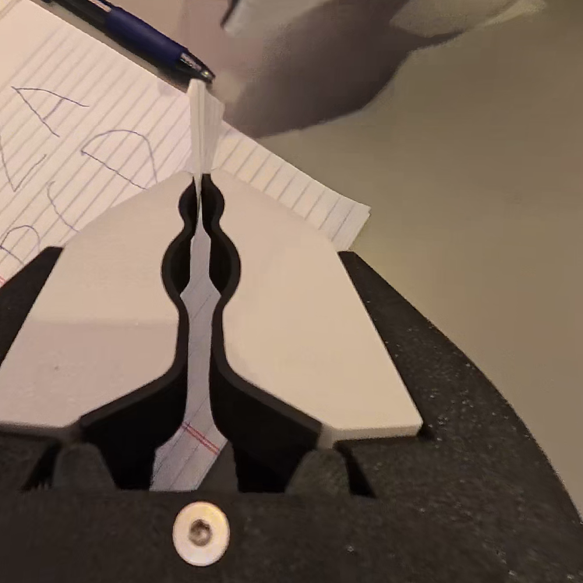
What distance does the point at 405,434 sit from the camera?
7.3 cm

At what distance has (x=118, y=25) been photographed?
17.3cm

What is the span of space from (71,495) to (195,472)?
0.395 feet

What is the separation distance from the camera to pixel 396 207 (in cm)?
19.1

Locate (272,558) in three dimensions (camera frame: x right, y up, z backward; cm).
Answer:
(-0.3, -2.6, -5.4)

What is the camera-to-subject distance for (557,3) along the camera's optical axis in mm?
214

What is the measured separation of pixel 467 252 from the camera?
19.3 centimetres

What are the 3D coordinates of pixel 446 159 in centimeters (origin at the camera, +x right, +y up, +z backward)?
(5.9, 5.6, -19.7)

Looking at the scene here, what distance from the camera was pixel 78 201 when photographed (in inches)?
6.65

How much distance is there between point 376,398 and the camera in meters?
0.076

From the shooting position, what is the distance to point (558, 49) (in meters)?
0.211

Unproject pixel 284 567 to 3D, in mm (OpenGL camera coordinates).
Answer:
(-2, -26, -54)

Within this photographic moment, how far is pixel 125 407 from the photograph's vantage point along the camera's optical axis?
0.219ft
